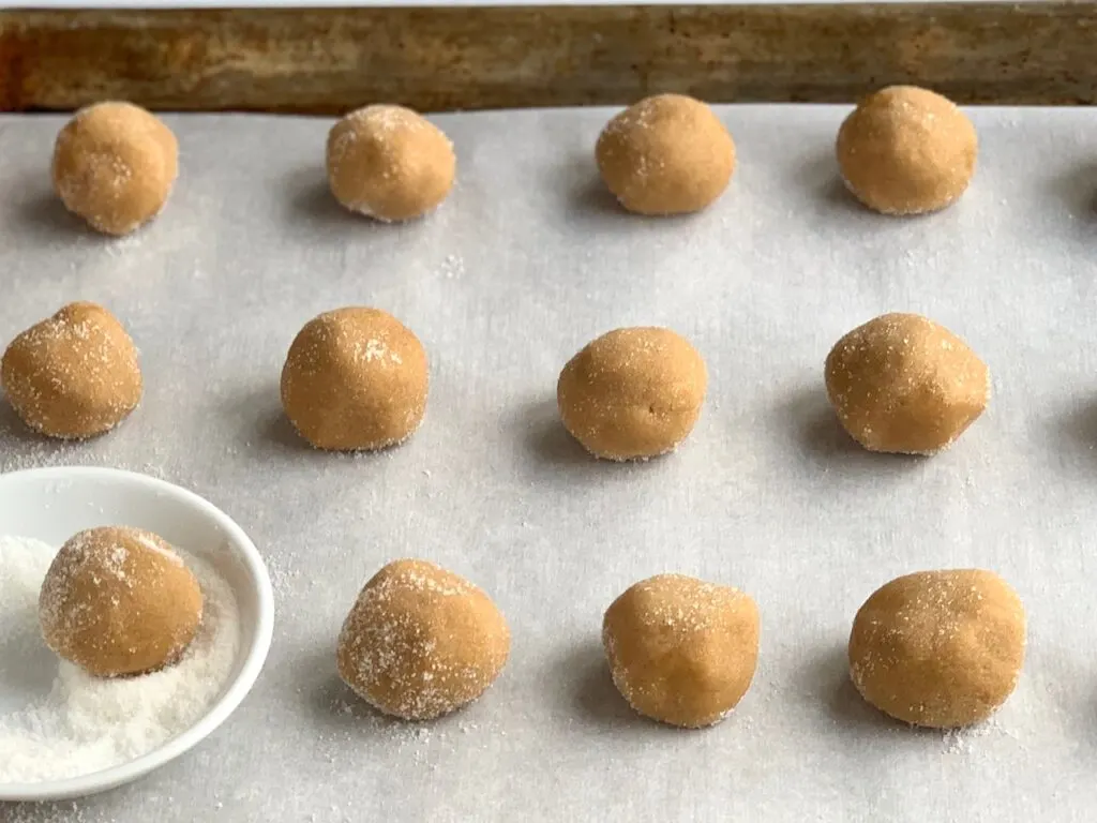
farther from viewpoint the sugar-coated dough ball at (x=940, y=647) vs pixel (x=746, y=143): pixel (x=746, y=143)
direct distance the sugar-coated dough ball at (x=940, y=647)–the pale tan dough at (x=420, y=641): 0.097m
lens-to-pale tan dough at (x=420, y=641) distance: 0.427m
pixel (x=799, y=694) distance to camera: 0.438m
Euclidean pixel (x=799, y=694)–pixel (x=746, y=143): 0.165m
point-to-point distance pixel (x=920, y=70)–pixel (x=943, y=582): 0.168m
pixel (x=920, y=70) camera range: 0.558m
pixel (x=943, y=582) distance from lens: 0.436m
